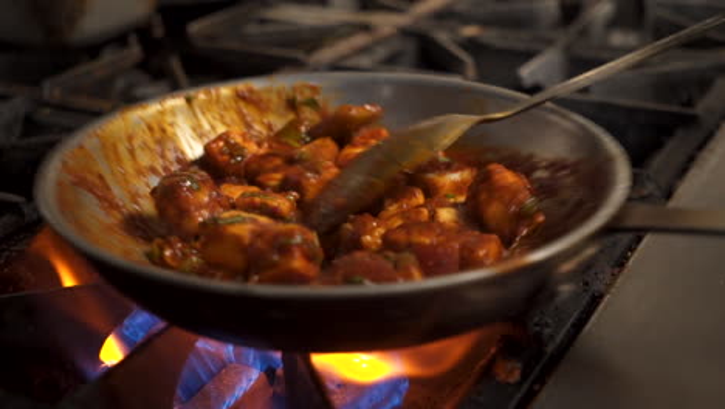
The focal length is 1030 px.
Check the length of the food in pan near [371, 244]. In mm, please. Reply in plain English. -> Tip to tip, the food in pan near [371, 244] measures about 202 mm.
